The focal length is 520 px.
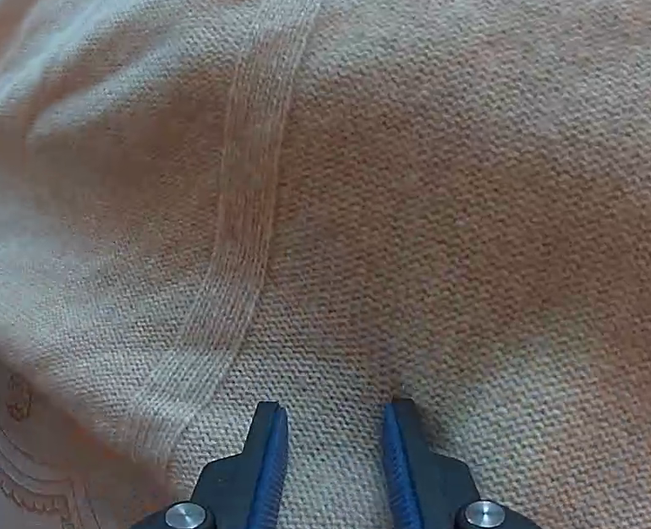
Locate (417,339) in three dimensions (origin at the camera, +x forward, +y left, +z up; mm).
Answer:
(116, -21, -17)

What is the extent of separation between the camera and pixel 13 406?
19.2 cm

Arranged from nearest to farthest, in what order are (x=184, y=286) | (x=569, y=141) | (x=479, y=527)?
1. (x=479, y=527)
2. (x=569, y=141)
3. (x=184, y=286)

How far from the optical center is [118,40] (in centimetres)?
16.6

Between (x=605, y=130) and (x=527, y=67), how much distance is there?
0.079 ft

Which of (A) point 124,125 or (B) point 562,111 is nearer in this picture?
(B) point 562,111

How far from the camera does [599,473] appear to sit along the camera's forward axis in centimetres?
9.2

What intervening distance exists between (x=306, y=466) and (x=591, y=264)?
0.263 ft

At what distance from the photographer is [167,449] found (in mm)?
129

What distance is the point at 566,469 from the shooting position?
0.10 meters

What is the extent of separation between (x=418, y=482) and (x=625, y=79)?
99 millimetres

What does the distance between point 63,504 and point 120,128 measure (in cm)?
14.3

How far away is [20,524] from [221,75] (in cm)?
19.9

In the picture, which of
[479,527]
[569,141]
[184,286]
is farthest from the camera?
[184,286]

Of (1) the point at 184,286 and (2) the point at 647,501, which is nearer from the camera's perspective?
(2) the point at 647,501

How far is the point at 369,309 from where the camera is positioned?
12.1cm

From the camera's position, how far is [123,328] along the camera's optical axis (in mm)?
144

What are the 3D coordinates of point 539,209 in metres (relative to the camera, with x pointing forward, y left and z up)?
(0.105, -0.046, 0.012)

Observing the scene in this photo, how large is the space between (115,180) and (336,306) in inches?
3.46

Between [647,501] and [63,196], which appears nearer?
[647,501]

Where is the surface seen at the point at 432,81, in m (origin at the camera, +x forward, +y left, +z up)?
(0.116, -0.025, 0.043)

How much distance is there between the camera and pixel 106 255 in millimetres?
157

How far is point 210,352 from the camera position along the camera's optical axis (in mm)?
132
